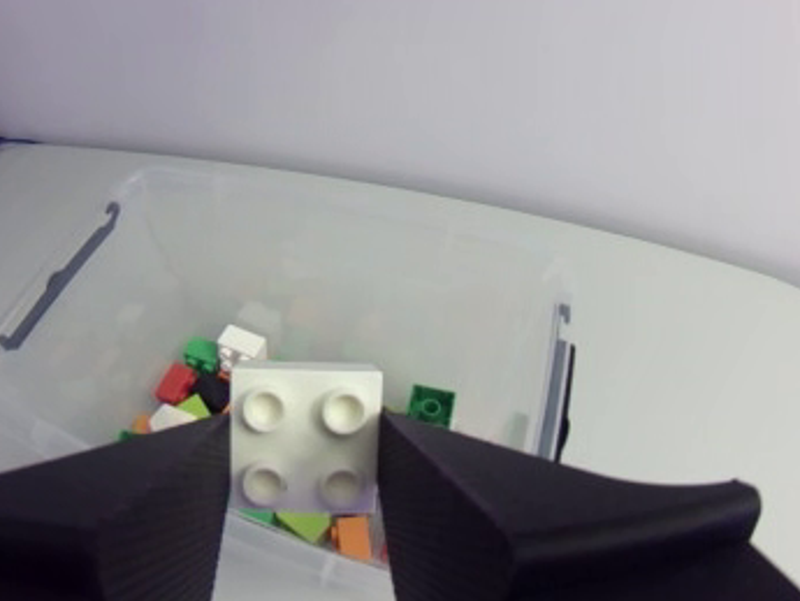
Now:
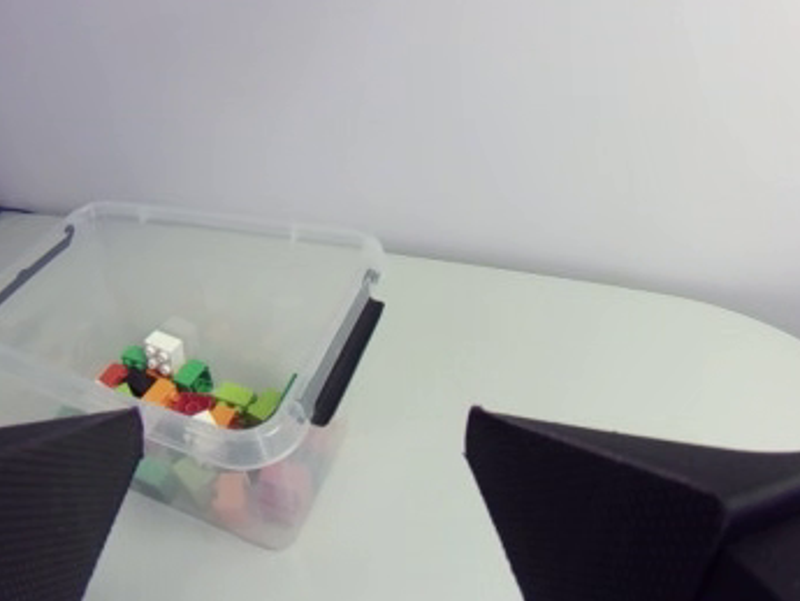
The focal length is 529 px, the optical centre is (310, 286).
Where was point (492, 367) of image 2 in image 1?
[611, 358]
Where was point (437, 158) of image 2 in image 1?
[549, 102]
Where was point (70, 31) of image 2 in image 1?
out of view
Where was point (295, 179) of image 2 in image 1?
[372, 111]
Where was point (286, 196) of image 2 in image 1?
[358, 129]
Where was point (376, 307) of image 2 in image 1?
[570, 351]
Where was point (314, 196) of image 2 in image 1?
[394, 131]
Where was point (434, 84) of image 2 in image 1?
[559, 17]
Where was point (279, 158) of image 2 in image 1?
[353, 86]
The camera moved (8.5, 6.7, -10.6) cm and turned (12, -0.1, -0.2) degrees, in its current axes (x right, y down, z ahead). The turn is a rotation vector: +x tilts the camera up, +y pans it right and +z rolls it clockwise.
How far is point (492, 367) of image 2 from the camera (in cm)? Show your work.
Match in image 1: (611, 358)
Lens distortion: too large to triangulate
Estimated depth ≈ 48.6 cm
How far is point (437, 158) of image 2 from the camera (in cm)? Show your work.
Match in image 1: (549, 102)
Lens distortion: too large to triangulate
Estimated depth ≈ 57.8 cm
